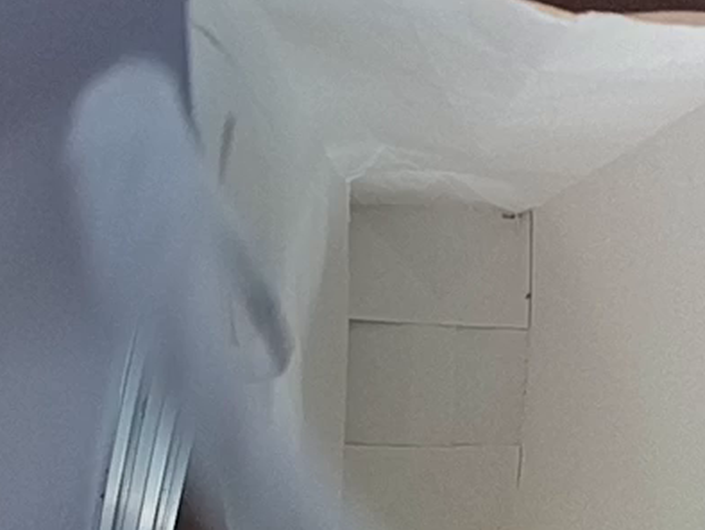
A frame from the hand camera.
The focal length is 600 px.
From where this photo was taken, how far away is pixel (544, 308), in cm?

32.8 centimetres.

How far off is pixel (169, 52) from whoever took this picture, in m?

0.339 metres.

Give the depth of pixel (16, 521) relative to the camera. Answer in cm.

26.9 centimetres.

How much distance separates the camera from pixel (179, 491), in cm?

34.5 centimetres.

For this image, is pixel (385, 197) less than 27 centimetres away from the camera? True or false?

False.

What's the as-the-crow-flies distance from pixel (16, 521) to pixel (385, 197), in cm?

27.7 centimetres.

